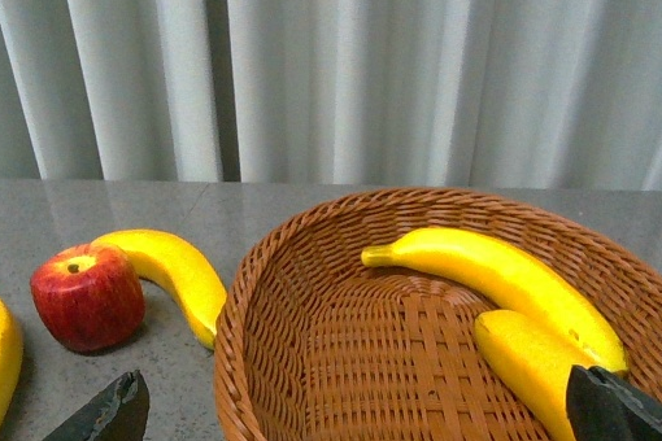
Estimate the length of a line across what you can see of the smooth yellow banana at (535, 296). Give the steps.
Real size ≈ 15.4 cm
Endpoints: (400, 238), (612, 329)
Size in the image = √((612 - 400)² + (329 - 238)²) = 231 px
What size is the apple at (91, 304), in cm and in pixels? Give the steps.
Real size ≈ 7.4 cm
Endpoints: (72, 247), (105, 346)
Size in the image = √((105 - 72)² + (346 - 247)²) = 104 px
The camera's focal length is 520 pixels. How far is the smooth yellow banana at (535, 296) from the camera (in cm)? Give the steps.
Depth = focal length · real size / size in the image = 520 · 15.4 / 231 = 34.7 cm
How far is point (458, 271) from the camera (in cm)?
37.3
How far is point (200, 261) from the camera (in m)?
0.382
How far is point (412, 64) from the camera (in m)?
0.582
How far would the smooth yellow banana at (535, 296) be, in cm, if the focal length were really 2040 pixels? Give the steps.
Depth = focal length · real size / size in the image = 2040 · 15.4 / 231 = 136.0 cm
